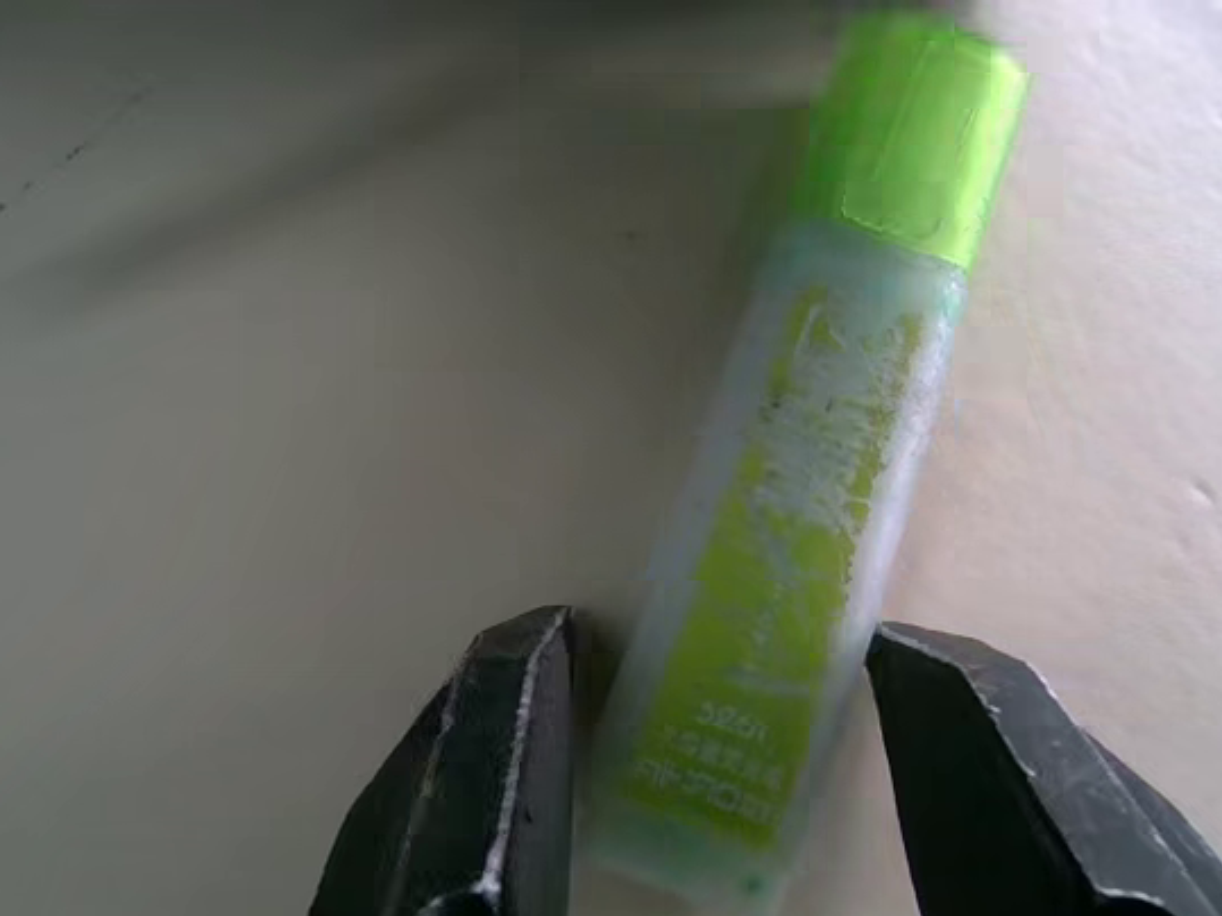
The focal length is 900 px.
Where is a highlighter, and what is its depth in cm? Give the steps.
Pixel: (812, 477)
Opposite edges: (706, 423), (910, 491)
Apparent size = √((910 - 706)² + (491 - 423)²) = 215 px
Physical size ≈ 2.3 cm
Depth = focal length · physical size / apparent size = 900 · 2.3 / 215 = 9.6 cm
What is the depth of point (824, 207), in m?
0.099
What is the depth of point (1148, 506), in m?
0.110
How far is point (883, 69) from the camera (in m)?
0.101
